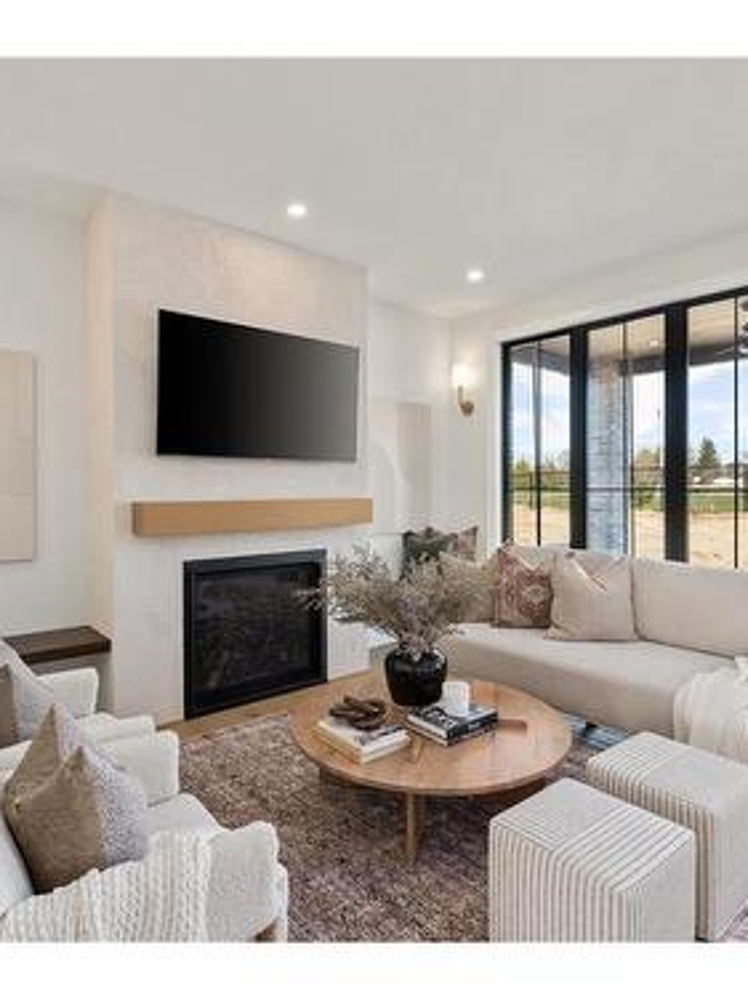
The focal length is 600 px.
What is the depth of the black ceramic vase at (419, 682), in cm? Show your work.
Edge pixels: (384, 674), (447, 674)
Real size ≈ 24.4 cm
Size in pixels = 447 - 384 = 63 px
Depth = focal length × real size / size in pixels = 600 × 24.4 / 63 = 232.4 cm
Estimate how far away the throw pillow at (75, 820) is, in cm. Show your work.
Edge pixels: (10, 834), (138, 786)
Real size ≈ 26.1 cm
Size in pixels = √((138 - 10)² + (834 - 786)²) = 137 px
Depth = focal length × real size / size in pixels = 600 × 26.1 / 137 = 114.3 cm
